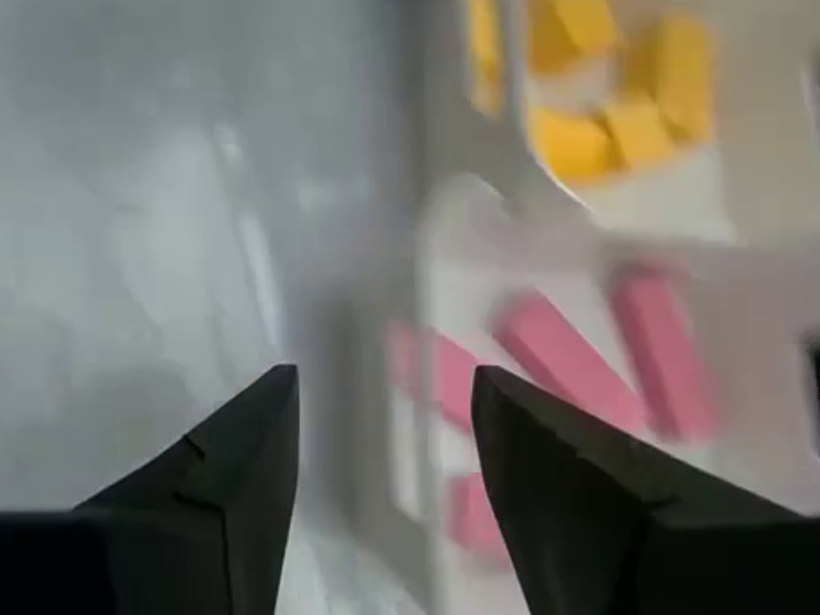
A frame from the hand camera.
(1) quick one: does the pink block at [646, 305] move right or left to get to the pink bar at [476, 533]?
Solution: left
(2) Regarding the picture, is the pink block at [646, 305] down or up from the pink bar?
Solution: up
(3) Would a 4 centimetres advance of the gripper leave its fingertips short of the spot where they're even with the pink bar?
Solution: yes
